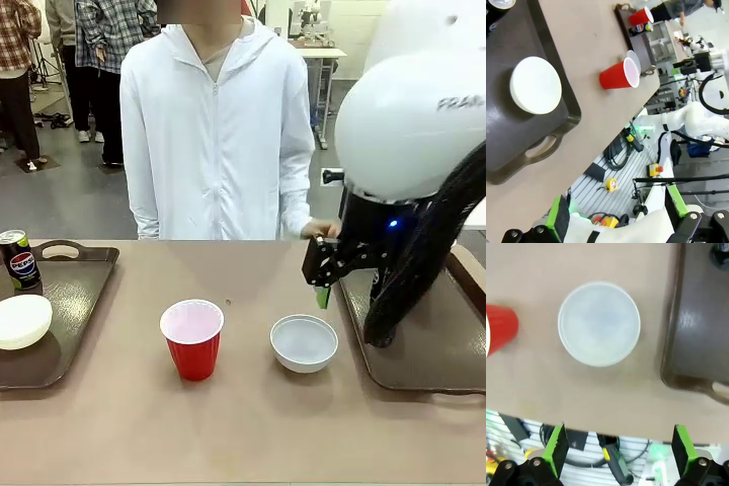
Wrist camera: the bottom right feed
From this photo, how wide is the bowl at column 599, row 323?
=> about 4.5 inches
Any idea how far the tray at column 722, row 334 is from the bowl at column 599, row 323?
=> about 8.1 inches
